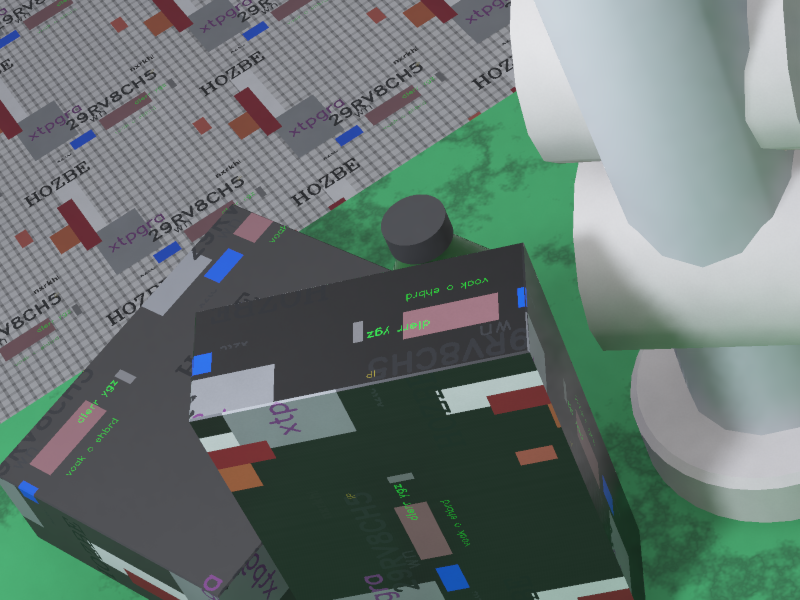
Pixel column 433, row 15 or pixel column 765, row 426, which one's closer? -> pixel column 765, row 426
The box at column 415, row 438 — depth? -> 1.035 metres
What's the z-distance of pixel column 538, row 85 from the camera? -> 1.019 metres
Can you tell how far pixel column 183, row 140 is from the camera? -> 2.774 metres
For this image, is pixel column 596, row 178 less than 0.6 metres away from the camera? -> nope
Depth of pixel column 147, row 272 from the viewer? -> 2.655 metres
